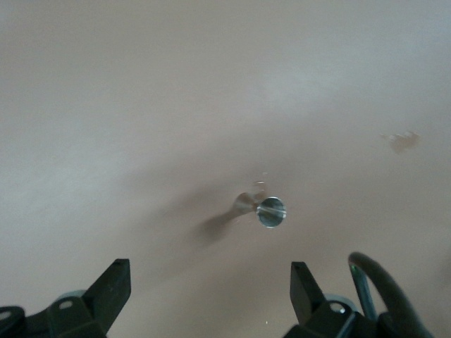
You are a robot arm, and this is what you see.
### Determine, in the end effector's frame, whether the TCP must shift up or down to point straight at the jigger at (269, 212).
down

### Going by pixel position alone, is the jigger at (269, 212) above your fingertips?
yes

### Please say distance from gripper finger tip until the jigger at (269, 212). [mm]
291

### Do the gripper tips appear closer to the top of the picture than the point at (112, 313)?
yes

